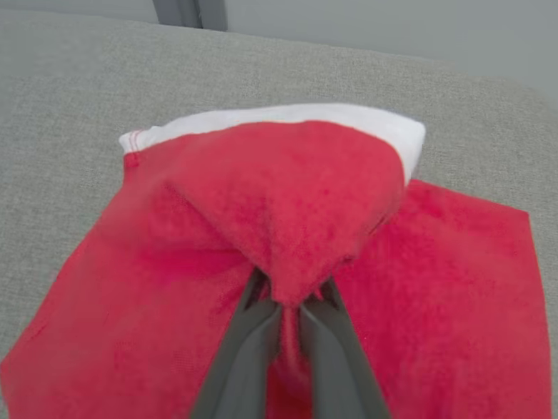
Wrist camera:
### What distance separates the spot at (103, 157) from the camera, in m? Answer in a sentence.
The spot at (103, 157) sits 0.239 meters from the camera.

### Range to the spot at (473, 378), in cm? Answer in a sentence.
Measured from the camera, the spot at (473, 378) is 17.4 centimeters away.

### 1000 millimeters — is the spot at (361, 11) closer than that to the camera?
yes

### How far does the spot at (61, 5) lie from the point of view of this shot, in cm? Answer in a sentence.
Along the camera's viewing axis, the spot at (61, 5) is 58.3 centimeters out.

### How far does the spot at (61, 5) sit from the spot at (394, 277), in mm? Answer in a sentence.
The distance from the spot at (394, 277) to the spot at (61, 5) is 683 millimeters.

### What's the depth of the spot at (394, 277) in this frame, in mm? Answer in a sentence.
The range from the camera to the spot at (394, 277) is 191 millimeters.

